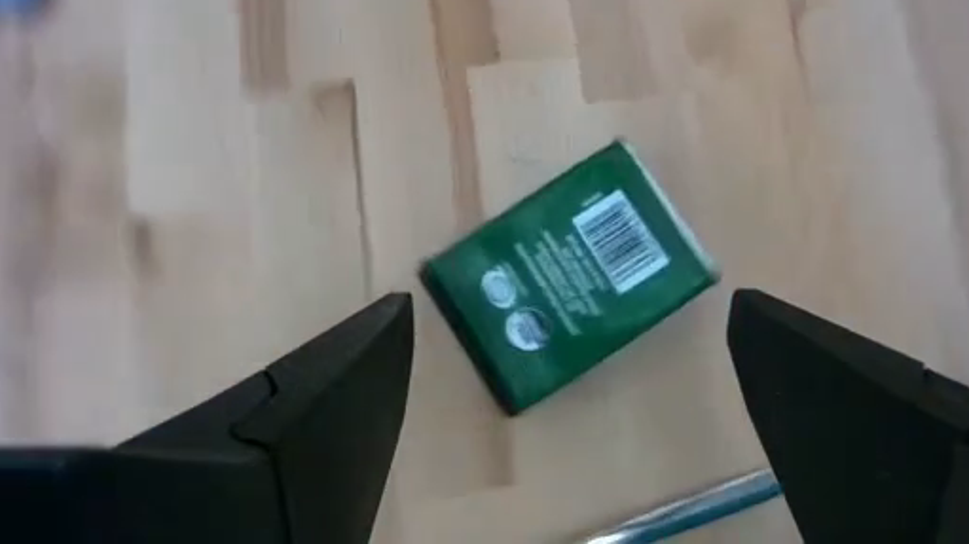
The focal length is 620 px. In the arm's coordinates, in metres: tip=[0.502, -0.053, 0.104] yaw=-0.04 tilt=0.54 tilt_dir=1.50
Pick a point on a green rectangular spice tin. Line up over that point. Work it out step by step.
Green rectangular spice tin: at (573, 272)
Where the gripper would land: (545, 322)
Error right in the picture ≈ 0.009 m
Error up in the picture ≈ 0.015 m
Picture right, in the arm's axes = (cos(yaw), sin(yaw)) = (cos(-0.04), sin(-0.04)) = (0.999, -0.040)
Picture up, in the arm's axes = (-sin(yaw), cos(yaw)) = (0.040, 0.999)
Move = error right × picture right + error up × picture up = 0.009 × (0.999, -0.040) + 0.015 × (0.040, 0.999) = (0.010, 0.015) m
Target = tip + move = (0.502, -0.053) + (0.010, 0.015) = (0.512, -0.038) m
Length of the move = √(0.010² + 0.015²) = 0.018 m
Already lined up (within 0.02 m)? 0.018 < 0.02, so yes
